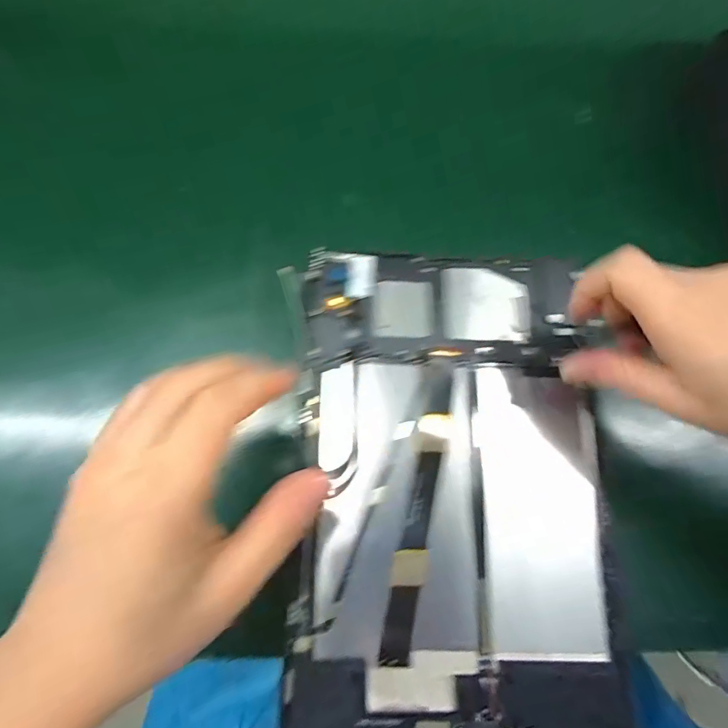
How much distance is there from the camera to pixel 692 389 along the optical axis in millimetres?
176

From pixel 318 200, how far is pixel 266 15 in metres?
0.165

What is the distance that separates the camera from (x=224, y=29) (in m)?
0.431

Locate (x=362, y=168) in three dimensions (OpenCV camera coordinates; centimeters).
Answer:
(-0.1, -20.8, 50.6)

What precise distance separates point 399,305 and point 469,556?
0.420ft

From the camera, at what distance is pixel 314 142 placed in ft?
1.594

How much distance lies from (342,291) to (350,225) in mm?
297

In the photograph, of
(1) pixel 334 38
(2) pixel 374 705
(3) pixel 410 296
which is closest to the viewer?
(2) pixel 374 705

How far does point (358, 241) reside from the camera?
531 millimetres

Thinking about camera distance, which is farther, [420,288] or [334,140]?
[334,140]

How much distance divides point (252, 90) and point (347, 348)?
0.342 metres

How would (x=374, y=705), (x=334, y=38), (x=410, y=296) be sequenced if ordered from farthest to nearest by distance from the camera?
(x=334, y=38) → (x=410, y=296) → (x=374, y=705)

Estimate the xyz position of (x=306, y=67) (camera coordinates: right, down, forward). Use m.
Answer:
(-0.055, -0.283, 0.458)

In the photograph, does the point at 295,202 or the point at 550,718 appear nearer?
the point at 550,718

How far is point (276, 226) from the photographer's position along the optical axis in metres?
0.506

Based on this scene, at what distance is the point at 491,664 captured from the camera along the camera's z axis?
8.14 inches

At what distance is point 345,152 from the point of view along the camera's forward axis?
0.498m

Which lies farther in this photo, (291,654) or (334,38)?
(334,38)

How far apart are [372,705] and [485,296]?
0.200 meters

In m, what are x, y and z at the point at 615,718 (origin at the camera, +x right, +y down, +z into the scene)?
(0.108, 0.152, 0.200)

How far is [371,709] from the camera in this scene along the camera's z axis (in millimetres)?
199

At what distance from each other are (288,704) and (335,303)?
7.26 inches

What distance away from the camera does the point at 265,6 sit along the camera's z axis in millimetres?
434
